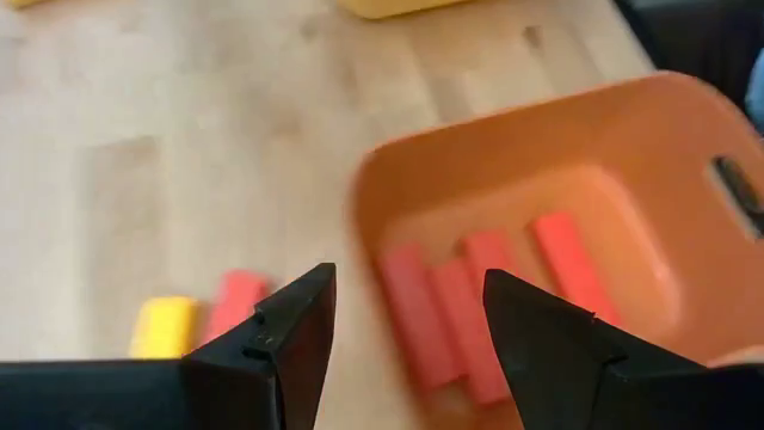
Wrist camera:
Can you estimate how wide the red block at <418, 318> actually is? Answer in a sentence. The span of the red block at <418, 318> from edge to edge is 24 millimetres.
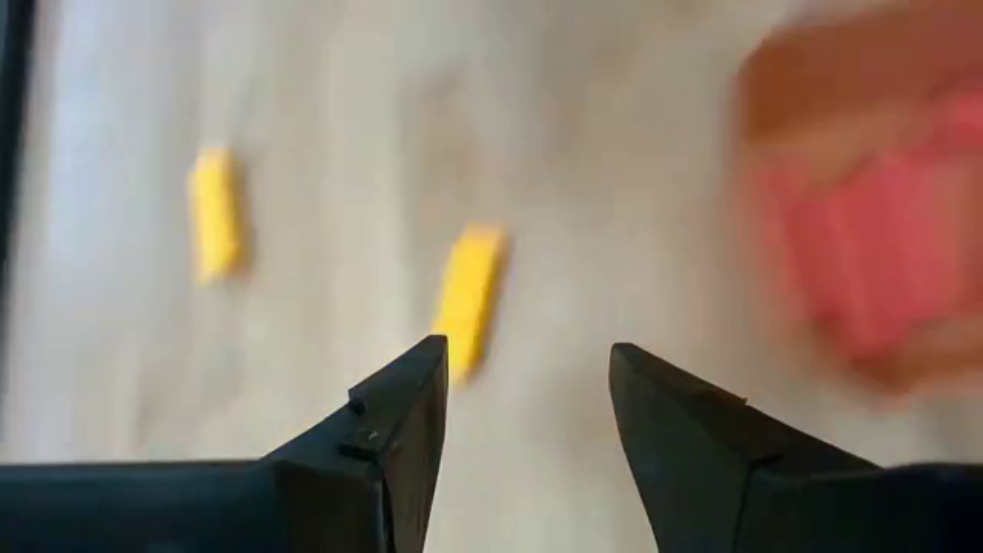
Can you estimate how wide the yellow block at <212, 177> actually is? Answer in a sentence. The span of the yellow block at <212, 177> from edge to edge is 27 millimetres.
